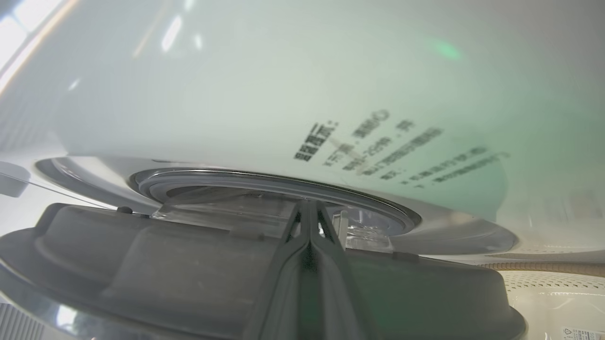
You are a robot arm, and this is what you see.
I want to know how far point (552,315) is from the camera.
A: 12.6 in
B: 38.6 in
C: 67.4 in
D: 22.1 in
Answer: A
